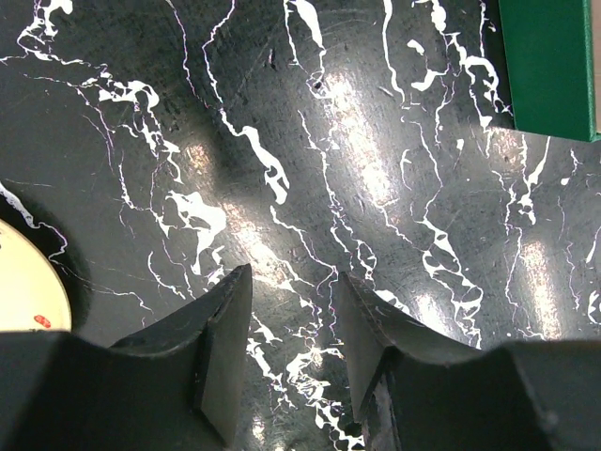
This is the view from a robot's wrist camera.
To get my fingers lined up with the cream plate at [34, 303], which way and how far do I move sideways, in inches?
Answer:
6.6 inches to the left
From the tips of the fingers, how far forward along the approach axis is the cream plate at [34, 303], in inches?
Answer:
~1.2 inches
